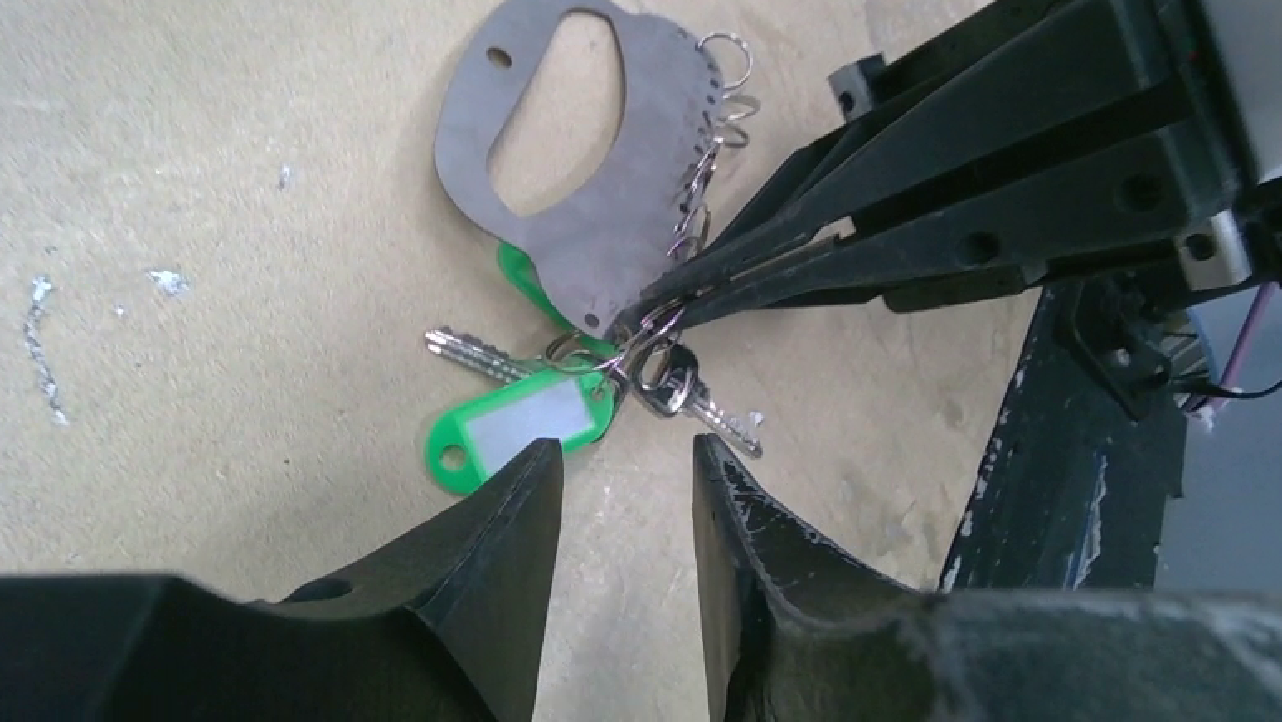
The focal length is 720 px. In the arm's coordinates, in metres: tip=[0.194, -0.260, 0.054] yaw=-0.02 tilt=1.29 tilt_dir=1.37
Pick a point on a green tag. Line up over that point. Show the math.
Green tag: at (554, 405)
Spot straight below the gripper: (542, 488)
Error right in the picture ≈ -0.002 m
Error up in the picture ≈ 0.018 m
Picture right, in the arm's axes = (cos(yaw), sin(yaw)) = (cos(-0.02), sin(-0.02)) = (1.000, -0.020)
Picture up, in the arm's axes = (-sin(yaw), cos(yaw)) = (0.020, 1.000)
Move = error right * picture right + error up * picture up = -0.002 * (1.000, -0.020) + 0.018 * (0.020, 1.000) = (-0.002, 0.018) m
Target = tip + move = (0.194, -0.260) + (-0.002, 0.018) = (0.192, -0.242) m
Distance to move = sqrt((-0.002)^2 + 0.018^2) = 0.018 m
Lined up before moving (within 0.02 m)? 0.018 < 0.02, so yes
